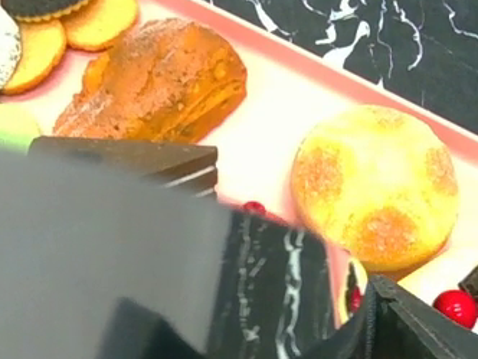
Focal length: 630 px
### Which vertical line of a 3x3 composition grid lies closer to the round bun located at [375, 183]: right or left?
Right

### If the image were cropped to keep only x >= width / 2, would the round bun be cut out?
No

